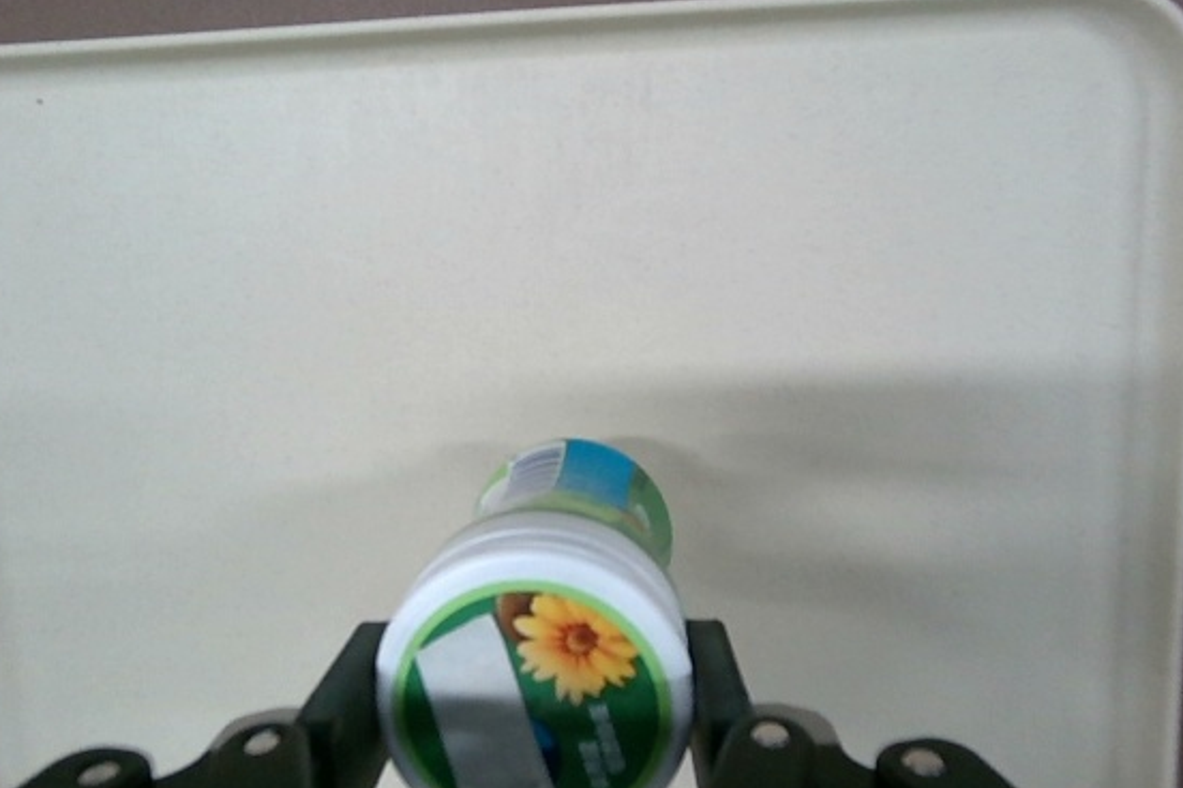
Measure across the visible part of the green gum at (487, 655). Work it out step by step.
Actual size ≈ 5.1 cm
Edges: (376, 673), (685, 625)
Apparent size = √((685 - 376)² + (673 - 625)²) = 313 px
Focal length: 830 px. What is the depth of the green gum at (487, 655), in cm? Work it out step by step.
Distance = focal length · actual size / apparent size = 830 · 5.1 / 313 = 13.5 cm
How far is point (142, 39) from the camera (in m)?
0.23
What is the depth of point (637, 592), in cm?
13.2
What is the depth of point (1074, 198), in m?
0.23
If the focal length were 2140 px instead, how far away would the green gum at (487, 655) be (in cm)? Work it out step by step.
Distance = focal length · actual size / apparent size = 2140 · 5.1 / 313 = 34.9 cm
